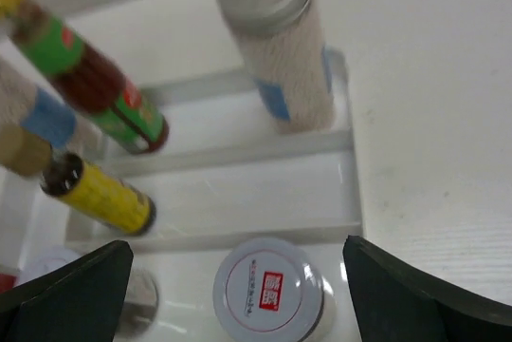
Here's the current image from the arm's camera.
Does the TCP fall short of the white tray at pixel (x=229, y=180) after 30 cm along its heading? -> No
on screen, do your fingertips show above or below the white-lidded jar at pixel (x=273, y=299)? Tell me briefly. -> In the image, the fingertips are above the white-lidded jar at pixel (x=273, y=299).
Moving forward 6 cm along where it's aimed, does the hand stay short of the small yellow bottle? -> Yes
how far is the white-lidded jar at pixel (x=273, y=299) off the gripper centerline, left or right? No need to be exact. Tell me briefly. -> 2 cm right, roughly.
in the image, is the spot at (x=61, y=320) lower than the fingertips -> Yes.
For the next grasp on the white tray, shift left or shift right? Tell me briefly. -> Left, that's it.
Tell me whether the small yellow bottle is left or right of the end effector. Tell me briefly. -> Looks like left.
